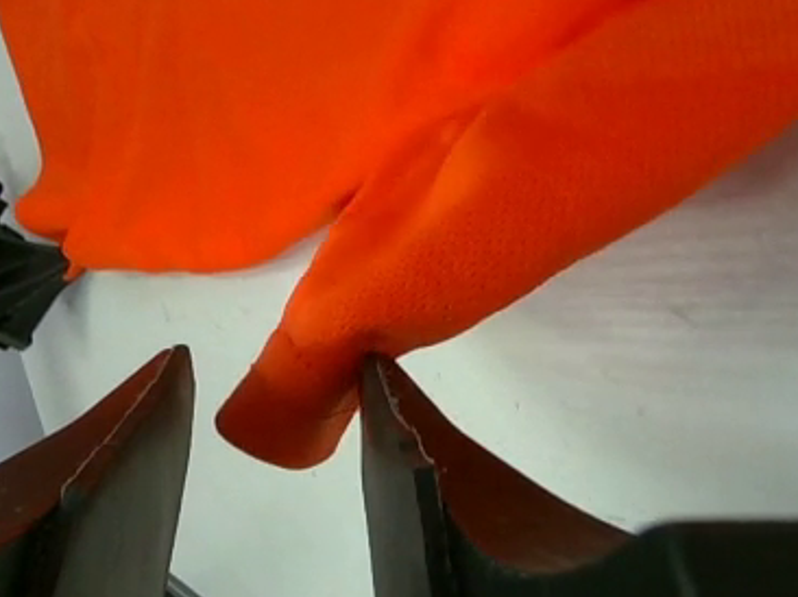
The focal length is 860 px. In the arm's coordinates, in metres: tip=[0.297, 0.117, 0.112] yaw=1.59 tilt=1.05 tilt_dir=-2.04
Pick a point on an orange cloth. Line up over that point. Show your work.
Orange cloth: at (301, 401)
Going straight down, the gripper lands at: (296, 360)
Error right in the image ≈ 0.002 m
Error up in the image ≈ -0.008 m
Image right, in the arm's axes = (cos(yaw), sin(yaw)) = (cos(1.59), sin(1.59)) = (-0.019, 1.000)
Image up, in the arm's axes = (-sin(yaw), cos(yaw)) = (-1.000, -0.019)
Move = error right × image right + error up × image up = 0.002 × (-0.019, 1.000) + (-0.008) × (-1.000, -0.019) = (0.008, 0.002) m
Target = tip + move = (0.297, 0.117) + (0.008, 0.002) = (0.305, 0.119) m
Length of the move = √(0.008² + 0.002²) = 0.008 m
Lined up before the move (within 0.02 m)? 0.008 < 0.02, so yes
